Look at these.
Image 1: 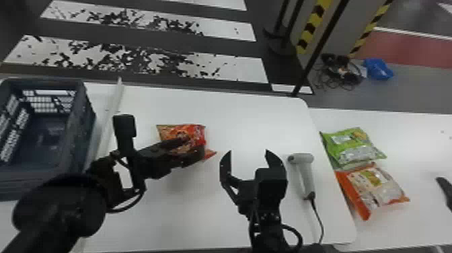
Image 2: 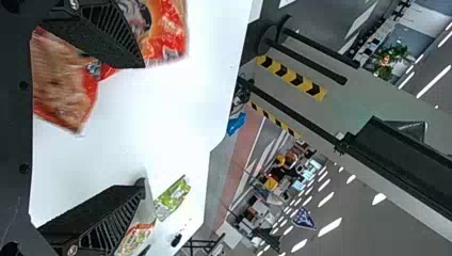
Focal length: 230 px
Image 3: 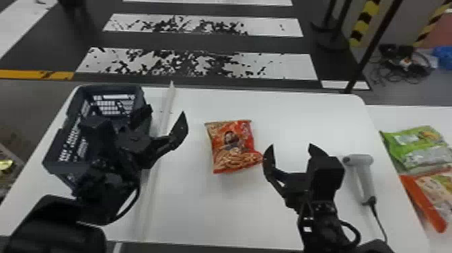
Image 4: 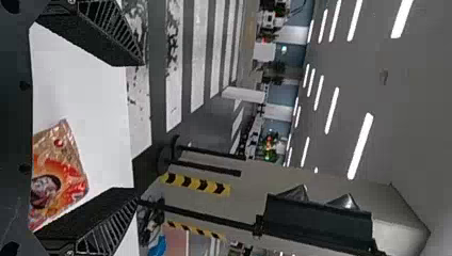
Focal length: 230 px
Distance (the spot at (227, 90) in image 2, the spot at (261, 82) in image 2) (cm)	210
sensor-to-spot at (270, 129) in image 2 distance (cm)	546
